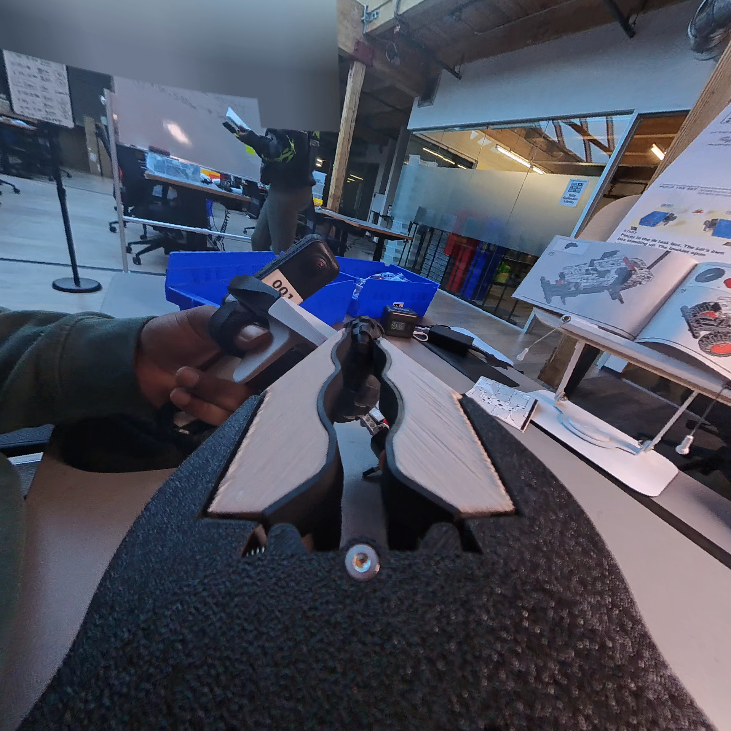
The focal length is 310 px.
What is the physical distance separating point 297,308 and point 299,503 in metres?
0.137

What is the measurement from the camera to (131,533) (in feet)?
0.198

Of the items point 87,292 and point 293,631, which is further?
point 87,292

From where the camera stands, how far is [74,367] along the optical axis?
0.219m

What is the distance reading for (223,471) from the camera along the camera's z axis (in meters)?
0.071

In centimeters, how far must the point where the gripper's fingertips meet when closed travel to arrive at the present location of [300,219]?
380.0

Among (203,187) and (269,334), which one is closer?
(269,334)

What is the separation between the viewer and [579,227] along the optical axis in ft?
11.421

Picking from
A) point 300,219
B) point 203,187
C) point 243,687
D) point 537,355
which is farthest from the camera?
point 300,219

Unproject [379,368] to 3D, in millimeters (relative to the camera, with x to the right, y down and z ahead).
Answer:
(6, 1, 126)

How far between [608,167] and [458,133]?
257.7 cm

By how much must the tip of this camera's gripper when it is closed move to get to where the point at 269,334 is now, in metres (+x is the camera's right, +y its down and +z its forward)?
(-0.060, -0.005, 0.040)

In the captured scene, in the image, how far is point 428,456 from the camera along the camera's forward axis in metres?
0.076

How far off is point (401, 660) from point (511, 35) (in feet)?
19.410

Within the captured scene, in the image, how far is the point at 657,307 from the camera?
0.411 meters

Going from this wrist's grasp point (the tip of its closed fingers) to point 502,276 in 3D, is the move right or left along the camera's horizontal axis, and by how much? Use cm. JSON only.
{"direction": "right", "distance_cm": 213.0}

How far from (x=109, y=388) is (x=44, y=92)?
242.7 centimetres

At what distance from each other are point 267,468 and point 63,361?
0.243 meters

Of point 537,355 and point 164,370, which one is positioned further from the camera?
point 537,355

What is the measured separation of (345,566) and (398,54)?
6977 millimetres

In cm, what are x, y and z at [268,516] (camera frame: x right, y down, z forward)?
(-2.0, 3.1, 6.3)

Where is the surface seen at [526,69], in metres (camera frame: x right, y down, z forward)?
(1.954, -3.600, 3.725)

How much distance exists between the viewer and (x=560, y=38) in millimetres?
3417

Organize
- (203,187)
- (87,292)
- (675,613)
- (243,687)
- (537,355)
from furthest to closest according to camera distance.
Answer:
(537,355) → (203,187) → (87,292) → (675,613) → (243,687)

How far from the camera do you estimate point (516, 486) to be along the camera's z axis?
69 mm

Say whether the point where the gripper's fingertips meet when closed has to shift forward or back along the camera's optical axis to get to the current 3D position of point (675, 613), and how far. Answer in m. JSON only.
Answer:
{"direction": "forward", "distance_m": 0.109}

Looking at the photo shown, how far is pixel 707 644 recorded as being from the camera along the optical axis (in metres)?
0.245
